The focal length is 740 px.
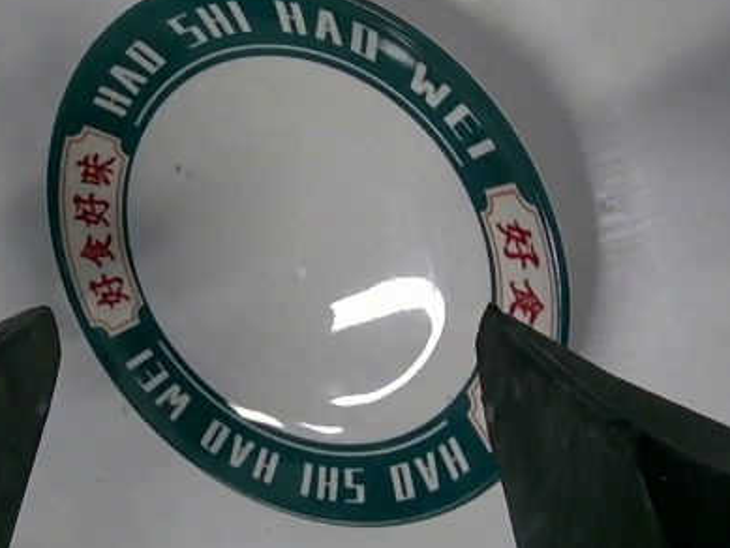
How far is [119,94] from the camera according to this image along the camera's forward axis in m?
0.256

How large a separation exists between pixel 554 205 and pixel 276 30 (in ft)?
0.326

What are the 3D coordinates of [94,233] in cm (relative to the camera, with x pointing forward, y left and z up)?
(29.0, 11.0, 1.6)

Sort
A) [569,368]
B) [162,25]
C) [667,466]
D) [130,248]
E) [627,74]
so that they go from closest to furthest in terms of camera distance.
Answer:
[667,466] → [569,368] → [627,74] → [162,25] → [130,248]

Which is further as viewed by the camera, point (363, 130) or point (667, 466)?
point (363, 130)

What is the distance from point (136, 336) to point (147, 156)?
78 mm

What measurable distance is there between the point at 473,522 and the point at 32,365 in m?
0.195

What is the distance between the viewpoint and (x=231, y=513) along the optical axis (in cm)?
34.1

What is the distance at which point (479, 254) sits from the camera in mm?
237

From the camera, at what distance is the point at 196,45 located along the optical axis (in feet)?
0.783

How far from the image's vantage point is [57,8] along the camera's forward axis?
10.60 inches

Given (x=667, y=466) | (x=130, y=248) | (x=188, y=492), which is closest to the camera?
(x=667, y=466)

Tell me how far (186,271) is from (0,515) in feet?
0.590

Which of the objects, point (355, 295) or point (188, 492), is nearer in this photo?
point (355, 295)

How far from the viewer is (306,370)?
28.7 cm

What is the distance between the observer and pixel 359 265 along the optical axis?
0.258 meters

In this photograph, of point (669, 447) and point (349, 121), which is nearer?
point (669, 447)

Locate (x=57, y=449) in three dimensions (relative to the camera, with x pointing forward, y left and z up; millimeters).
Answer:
(385, 165, -94)

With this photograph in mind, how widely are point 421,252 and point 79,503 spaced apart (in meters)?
0.265

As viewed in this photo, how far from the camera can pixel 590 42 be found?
0.198m

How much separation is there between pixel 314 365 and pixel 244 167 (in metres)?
0.080

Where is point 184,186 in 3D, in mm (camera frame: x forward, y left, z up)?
(276, 69, 33)

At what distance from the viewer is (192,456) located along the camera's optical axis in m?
0.305
